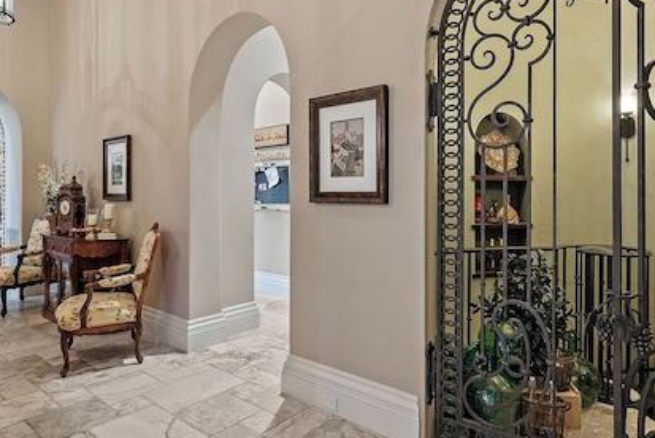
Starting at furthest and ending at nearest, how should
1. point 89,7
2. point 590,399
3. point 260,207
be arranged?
point 260,207
point 89,7
point 590,399

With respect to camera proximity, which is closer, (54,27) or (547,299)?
(547,299)

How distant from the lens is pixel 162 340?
434 centimetres

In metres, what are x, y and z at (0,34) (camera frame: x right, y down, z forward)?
(-4.03, -2.29, 5.73)

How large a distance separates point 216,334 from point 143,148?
189cm

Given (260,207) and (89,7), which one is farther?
(260,207)

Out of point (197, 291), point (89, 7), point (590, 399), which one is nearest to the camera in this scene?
point (590, 399)

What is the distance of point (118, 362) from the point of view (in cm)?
383

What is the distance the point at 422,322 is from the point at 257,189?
4.68 m

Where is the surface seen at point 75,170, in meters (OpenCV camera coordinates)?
(-3.00, -0.59, 5.60)

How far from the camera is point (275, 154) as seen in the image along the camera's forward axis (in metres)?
6.45

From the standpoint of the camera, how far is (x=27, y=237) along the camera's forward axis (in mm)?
6084

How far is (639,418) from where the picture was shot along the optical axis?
5.43 feet

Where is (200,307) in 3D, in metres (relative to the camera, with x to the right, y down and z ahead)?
(-1.12, 0.77, 4.18)

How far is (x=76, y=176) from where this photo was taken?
18.3 feet

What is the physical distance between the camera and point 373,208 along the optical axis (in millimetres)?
2698

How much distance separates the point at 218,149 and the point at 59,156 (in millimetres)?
2994

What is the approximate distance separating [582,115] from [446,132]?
9.30 feet

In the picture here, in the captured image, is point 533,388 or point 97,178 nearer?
point 533,388

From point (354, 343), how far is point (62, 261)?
3.27 m

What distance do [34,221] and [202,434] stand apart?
4.43 m

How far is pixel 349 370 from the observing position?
287 centimetres

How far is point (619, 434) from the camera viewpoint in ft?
5.01
